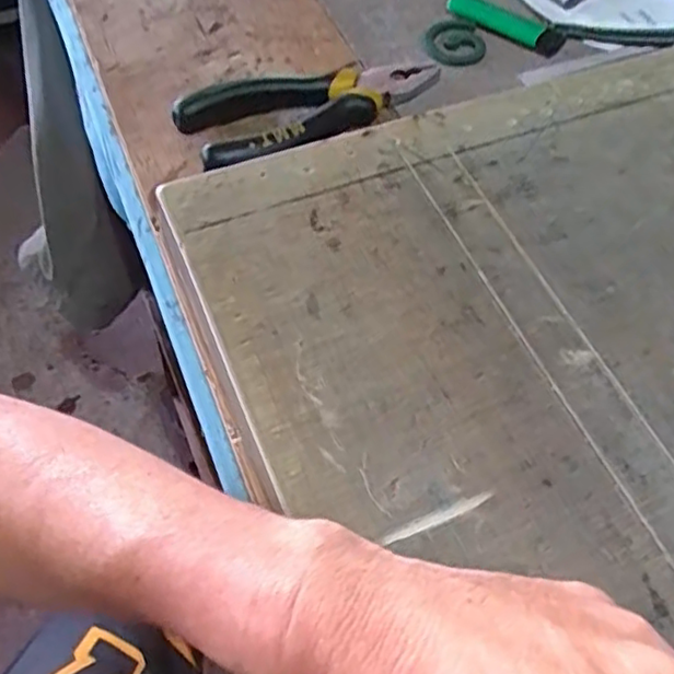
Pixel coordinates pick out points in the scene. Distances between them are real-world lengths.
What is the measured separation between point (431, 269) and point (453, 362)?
0.167 ft

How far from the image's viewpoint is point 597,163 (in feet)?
1.211

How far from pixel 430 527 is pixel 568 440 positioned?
0.068 meters

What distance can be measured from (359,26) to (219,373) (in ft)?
0.912

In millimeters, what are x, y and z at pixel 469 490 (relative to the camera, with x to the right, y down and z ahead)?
(51, 59, 269)

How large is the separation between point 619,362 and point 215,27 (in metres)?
0.334

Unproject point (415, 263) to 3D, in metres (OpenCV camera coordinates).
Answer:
(0.037, -0.035, 0.331)

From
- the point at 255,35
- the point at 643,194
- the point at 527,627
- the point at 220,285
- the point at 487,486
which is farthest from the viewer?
the point at 255,35

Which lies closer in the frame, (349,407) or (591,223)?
(349,407)

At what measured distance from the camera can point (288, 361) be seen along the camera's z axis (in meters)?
0.301

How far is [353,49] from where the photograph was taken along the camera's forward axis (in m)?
0.458

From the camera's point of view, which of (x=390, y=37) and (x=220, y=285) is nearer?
(x=220, y=285)

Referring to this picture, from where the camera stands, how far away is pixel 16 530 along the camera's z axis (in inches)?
9.42

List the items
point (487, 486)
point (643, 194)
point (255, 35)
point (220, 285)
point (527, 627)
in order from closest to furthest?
1. point (527, 627)
2. point (487, 486)
3. point (220, 285)
4. point (643, 194)
5. point (255, 35)

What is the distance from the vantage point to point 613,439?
28.2 cm

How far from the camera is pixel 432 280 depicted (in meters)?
0.325

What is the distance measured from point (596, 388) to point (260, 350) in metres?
0.142

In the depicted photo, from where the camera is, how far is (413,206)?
1.155 ft

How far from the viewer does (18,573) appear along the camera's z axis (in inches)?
9.89

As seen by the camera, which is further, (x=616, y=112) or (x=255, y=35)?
(x=255, y=35)

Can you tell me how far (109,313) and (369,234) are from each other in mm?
543

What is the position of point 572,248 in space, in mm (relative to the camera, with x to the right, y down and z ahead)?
(112, -42, 335)

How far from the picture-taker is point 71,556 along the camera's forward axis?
22.4cm
